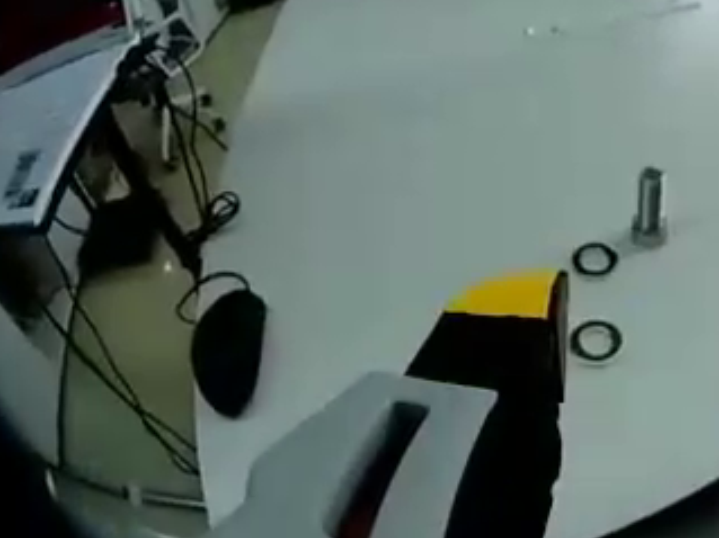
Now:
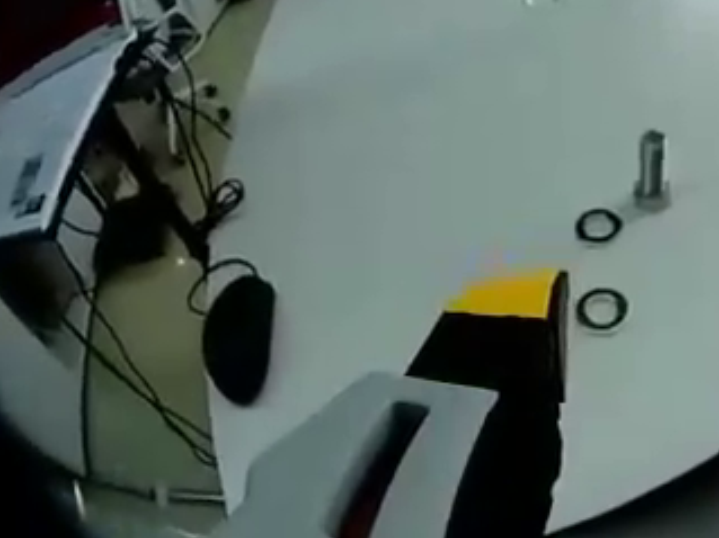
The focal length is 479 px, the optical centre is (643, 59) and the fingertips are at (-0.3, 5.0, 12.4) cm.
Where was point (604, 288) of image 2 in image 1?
[599, 321]
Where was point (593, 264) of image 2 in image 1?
[589, 296]
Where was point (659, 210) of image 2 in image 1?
[656, 246]
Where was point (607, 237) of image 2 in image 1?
[603, 271]
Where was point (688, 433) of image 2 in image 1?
[688, 454]
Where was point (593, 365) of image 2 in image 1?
[588, 392]
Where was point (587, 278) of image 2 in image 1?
[582, 309]
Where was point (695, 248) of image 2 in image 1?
[691, 285]
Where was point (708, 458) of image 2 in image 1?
[709, 483]
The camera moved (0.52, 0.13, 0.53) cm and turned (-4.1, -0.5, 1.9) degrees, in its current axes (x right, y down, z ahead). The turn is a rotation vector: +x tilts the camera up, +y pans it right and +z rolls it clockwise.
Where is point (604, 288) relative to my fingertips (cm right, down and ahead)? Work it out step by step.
Same point in image 1: (599, 321)
Lens distortion: too large to triangulate
Depth by eye ≈ 30.7 cm
Right of the camera ≈ -2.8 cm
Down from the camera ≈ 16.1 cm
Offset = (right, down, depth) - fingertips = (-2.8, 16.1, 30.7) - (-0.3, 5.0, 12.4) = (-2.5, 11.1, 18.3) cm
Between the fingers? no
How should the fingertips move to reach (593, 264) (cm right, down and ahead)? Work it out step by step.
Same point in image 1: (589, 296)
Lens distortion: too large to triangulate
Depth by eye ≈ 32.6 cm
Right of the camera ≈ -3.7 cm
Down from the camera ≈ 15.0 cm
Offset = (right, down, depth) - fingertips = (-3.7, 15.0, 32.6) - (-0.3, 5.0, 12.4) = (-3.4, 10.0, 20.2) cm
Between the fingers? no
